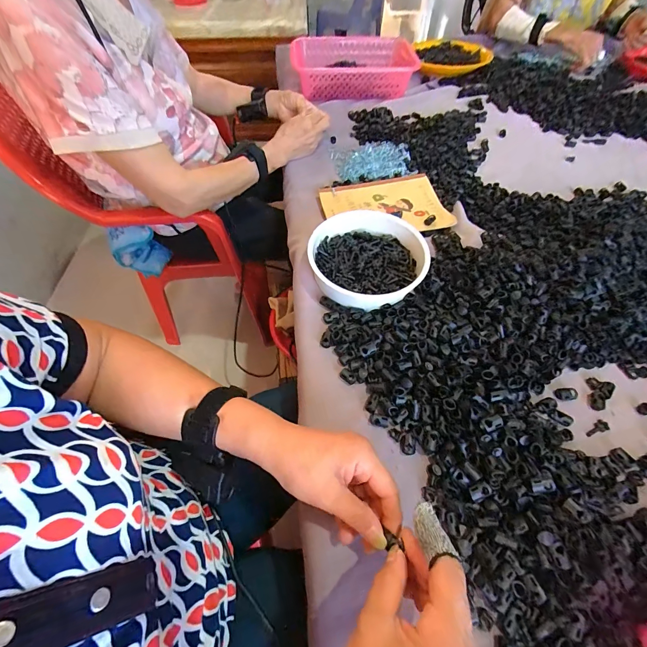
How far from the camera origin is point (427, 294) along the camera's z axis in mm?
441

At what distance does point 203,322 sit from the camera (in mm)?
1407

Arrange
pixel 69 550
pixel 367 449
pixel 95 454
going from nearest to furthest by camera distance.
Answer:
pixel 69 550 < pixel 95 454 < pixel 367 449

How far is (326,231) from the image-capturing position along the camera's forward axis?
47.4 centimetres

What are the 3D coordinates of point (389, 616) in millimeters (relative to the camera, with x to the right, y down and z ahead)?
(42, 185, 203)

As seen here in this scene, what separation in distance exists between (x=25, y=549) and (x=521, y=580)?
35.0 centimetres

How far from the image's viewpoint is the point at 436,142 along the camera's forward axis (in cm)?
64.8

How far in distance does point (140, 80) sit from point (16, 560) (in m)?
0.612

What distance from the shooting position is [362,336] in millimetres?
393

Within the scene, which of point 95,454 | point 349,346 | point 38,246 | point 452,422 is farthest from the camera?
point 38,246

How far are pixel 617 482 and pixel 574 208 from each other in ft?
1.453

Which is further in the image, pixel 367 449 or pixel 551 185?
pixel 551 185

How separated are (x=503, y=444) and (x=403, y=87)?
2.807 feet

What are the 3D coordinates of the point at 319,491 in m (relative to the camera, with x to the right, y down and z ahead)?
(-0.003, 0.135, 0.258)

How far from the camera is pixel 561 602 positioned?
0.259m

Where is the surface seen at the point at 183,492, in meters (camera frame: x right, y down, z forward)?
(-0.144, 0.173, 0.329)

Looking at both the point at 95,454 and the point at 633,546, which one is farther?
the point at 633,546

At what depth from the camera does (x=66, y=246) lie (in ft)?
3.420

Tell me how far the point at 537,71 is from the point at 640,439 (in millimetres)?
946

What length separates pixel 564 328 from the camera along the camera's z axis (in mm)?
395

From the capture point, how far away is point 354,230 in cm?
50.0

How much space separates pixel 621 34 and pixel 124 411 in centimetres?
157.7
